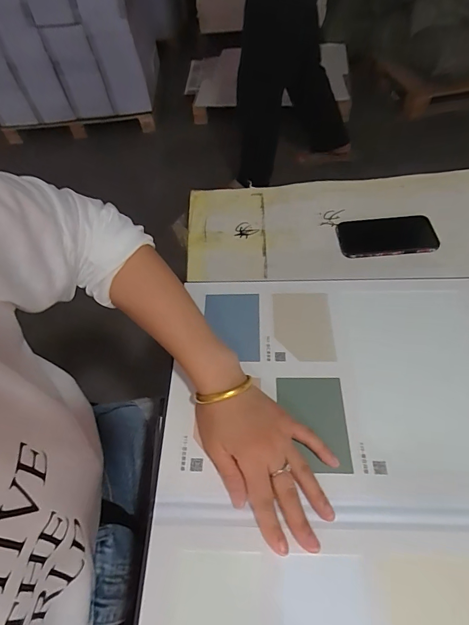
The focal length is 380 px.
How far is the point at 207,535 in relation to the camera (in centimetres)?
33.7

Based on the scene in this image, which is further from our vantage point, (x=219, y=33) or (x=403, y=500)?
(x=219, y=33)

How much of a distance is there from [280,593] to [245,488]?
8.4cm

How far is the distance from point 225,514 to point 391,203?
0.550m

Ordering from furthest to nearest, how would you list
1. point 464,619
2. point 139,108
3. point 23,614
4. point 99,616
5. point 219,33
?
point 219,33, point 139,108, point 99,616, point 464,619, point 23,614

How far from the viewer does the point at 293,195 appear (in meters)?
0.677

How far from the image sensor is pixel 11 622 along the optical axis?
218mm

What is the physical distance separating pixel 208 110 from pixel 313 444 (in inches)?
82.30

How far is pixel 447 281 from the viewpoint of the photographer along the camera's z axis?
48.2 cm

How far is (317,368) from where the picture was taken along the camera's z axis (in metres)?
0.424

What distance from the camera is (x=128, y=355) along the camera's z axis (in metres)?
1.380

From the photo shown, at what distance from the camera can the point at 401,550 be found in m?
0.320

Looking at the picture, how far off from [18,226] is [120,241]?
0.345ft

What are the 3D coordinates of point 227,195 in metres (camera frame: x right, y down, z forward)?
(-0.013, -0.215, 0.693)

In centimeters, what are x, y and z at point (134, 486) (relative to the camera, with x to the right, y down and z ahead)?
(-13.0, 22.7, 49.1)

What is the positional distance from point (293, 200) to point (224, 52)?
1.982 m

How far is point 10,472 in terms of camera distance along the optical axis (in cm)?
22.0

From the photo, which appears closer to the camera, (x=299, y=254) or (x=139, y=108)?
(x=299, y=254)

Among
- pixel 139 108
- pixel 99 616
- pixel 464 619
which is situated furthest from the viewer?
pixel 139 108

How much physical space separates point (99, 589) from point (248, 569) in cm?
15.5

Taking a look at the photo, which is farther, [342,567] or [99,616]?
[99,616]

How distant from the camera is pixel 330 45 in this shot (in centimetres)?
220.2

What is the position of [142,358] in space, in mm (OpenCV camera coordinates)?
(-339, 170, 1390)
